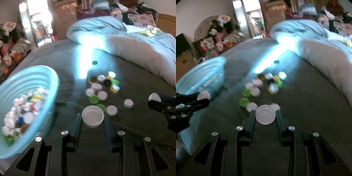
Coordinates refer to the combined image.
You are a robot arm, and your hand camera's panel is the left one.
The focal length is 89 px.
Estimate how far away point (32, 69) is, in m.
0.287
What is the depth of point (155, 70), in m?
0.366
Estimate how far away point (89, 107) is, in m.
0.124
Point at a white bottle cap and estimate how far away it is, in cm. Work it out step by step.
Location: (92, 116)
Edge pixels: (84, 123), (101, 109)
Span in the image = √((101 − 84)² + (123 − 109)²) = 22 px
True span ≈ 3.0 cm
Depth = focal length × true span ÷ span in the image = 89 × 3.0 ÷ 22 = 12.1 cm
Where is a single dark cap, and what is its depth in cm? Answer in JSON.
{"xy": [94, 62], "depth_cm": 46.7}
